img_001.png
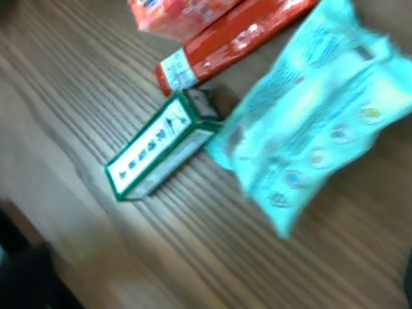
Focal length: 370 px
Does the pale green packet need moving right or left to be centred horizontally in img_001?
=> left
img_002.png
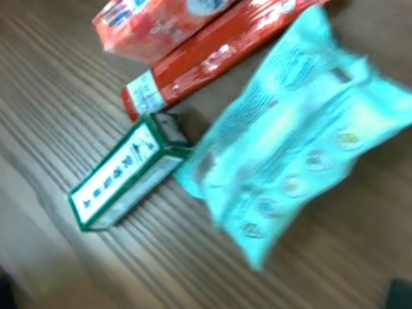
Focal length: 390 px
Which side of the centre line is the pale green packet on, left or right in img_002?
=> right
